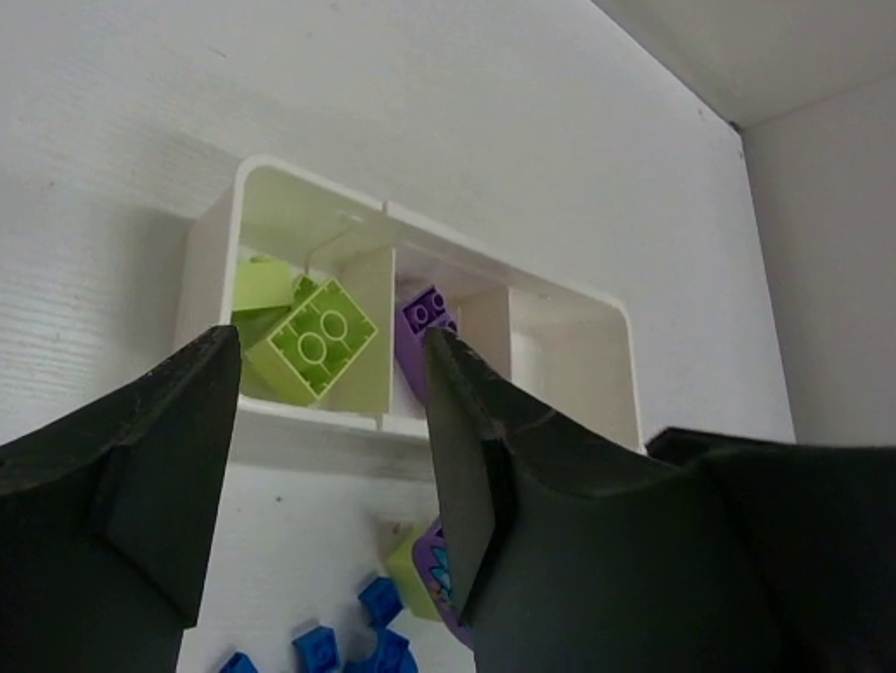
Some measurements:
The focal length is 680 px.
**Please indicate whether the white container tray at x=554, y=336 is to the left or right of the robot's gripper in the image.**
Right

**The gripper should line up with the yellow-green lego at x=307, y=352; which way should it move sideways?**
Left

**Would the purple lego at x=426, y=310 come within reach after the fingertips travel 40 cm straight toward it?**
Yes

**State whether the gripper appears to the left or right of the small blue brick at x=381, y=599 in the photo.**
Left

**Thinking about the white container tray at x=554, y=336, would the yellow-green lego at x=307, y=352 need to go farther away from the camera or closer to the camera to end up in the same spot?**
Farther

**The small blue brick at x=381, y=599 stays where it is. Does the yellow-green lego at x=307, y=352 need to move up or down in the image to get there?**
Down

